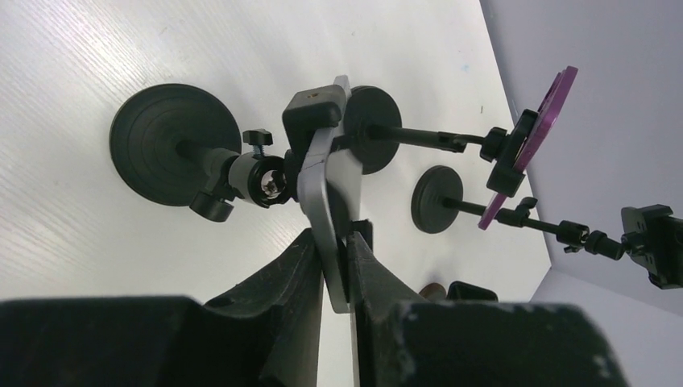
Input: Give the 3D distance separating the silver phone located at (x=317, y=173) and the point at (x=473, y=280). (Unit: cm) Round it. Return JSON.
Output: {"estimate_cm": 67}
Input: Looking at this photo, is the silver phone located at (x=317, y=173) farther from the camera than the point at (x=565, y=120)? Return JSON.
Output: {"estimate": false}
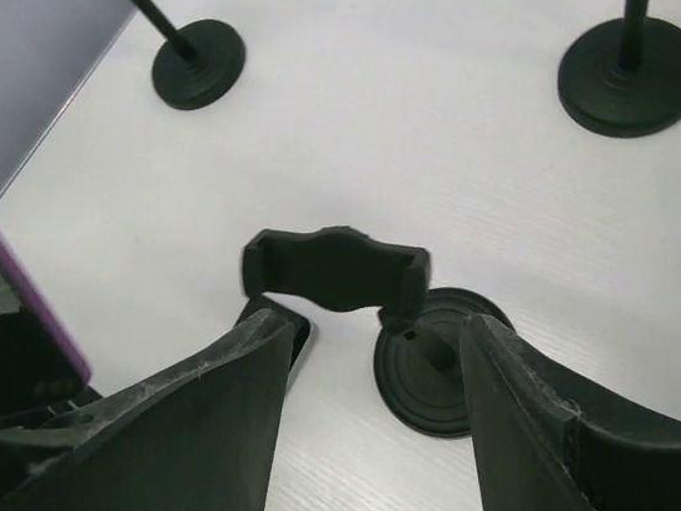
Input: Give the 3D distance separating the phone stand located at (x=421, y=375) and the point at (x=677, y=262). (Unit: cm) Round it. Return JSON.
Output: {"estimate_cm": 21}
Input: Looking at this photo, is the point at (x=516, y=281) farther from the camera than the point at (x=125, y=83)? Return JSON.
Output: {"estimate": false}
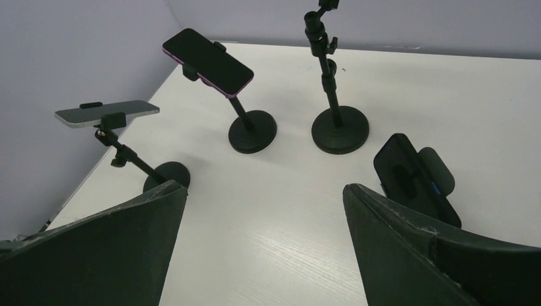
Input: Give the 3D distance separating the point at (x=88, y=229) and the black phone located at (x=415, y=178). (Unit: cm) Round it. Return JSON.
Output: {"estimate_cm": 36}
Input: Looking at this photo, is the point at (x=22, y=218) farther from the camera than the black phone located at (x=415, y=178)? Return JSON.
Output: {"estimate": true}
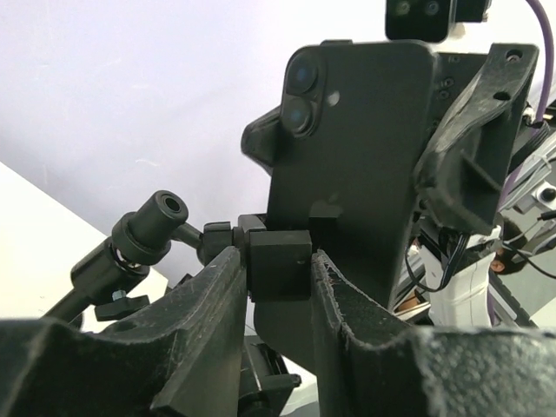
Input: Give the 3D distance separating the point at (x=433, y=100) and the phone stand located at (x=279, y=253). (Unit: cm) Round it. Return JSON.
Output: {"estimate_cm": 8}
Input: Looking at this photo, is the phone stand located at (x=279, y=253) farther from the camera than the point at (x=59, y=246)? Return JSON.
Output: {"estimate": false}
